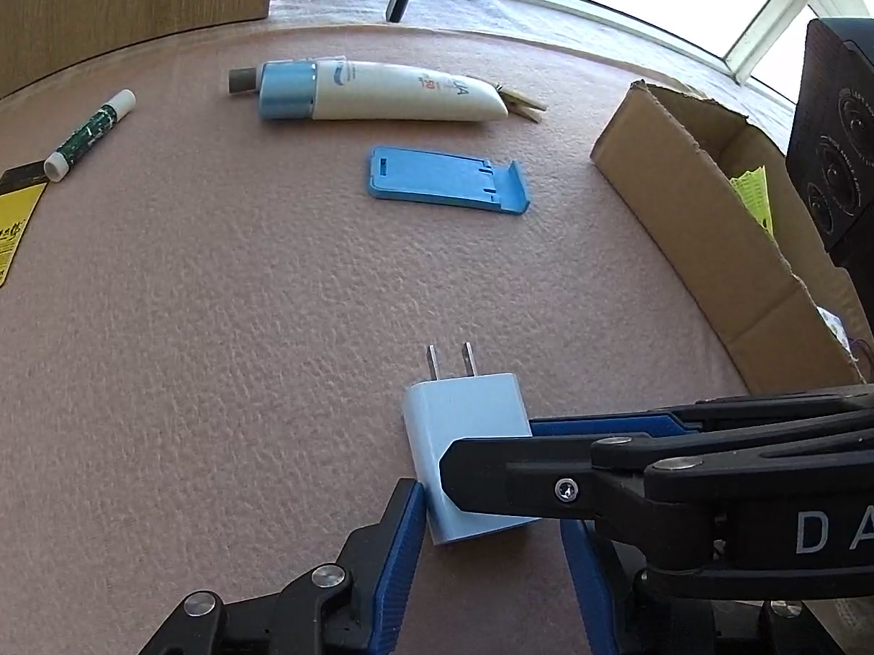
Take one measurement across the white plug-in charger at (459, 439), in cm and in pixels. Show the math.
Actual span ~ 3.5 cm
Opposite edges: (412, 450), (529, 425)
Span in pixels = sqrt((529 - 412)**2 + (450 - 425)**2) = 120 px
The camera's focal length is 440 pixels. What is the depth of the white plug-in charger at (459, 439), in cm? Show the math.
Distance = focal length * actual span / span in pixels = 440 * 3.5 / 120 = 12.8 cm
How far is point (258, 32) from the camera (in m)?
0.230
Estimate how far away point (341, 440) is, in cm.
13.5
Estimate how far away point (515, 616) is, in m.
0.127
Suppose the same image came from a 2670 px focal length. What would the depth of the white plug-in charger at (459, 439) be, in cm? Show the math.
Distance = focal length * actual span / span in pixels = 2670 * 3.5 / 120 = 77.9 cm
